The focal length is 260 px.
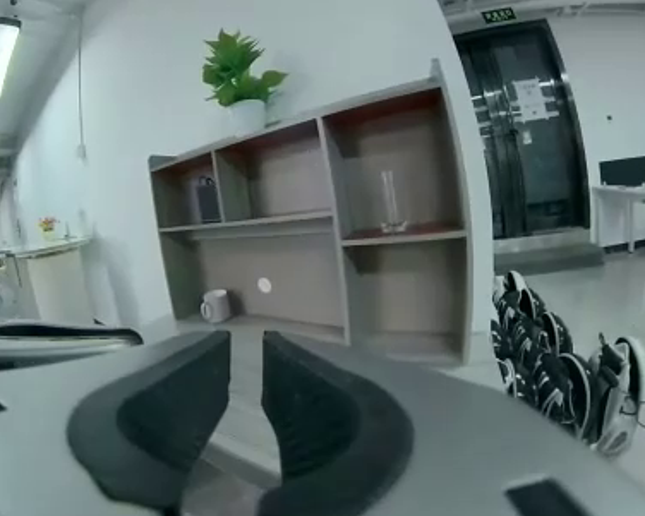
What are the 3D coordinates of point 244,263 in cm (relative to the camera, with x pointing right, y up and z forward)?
(-25.2, -2.1, 82.8)

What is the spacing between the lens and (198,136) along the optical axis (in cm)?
76.4

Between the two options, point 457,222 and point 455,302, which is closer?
point 457,222

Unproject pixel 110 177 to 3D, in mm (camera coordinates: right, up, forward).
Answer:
(-1116, 403, 1034)

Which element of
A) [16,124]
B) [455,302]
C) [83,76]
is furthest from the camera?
[16,124]

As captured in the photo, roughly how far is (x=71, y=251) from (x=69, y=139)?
40.59 inches

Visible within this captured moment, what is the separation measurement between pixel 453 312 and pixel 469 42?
341.2 centimetres

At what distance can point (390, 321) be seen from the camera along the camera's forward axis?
27.91 inches

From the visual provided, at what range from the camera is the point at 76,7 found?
0.795 meters

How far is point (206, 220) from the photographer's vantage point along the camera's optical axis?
2.345 ft

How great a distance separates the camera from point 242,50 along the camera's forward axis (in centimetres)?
46.9

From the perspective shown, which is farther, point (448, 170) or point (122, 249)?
point (122, 249)

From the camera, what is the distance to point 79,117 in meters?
1.053

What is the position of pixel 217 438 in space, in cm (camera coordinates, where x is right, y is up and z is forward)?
(-15.9, -31.6, 38.8)

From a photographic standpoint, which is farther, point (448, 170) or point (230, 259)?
point (230, 259)

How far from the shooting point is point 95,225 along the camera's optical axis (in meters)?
1.209

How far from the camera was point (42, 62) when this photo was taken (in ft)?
3.569

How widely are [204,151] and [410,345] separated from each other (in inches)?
28.46

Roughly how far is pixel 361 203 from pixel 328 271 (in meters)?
0.208

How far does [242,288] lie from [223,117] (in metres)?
0.584

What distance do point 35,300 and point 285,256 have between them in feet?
4.314

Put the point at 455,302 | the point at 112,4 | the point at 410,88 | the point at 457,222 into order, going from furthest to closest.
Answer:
the point at 112,4
the point at 455,302
the point at 457,222
the point at 410,88

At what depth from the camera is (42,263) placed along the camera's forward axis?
2.615ft
